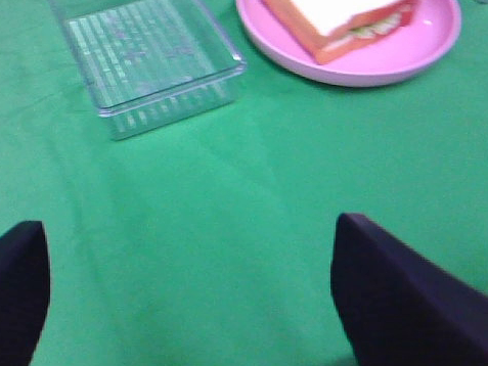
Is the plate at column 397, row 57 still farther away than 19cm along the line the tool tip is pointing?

yes

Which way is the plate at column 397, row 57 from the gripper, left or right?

right

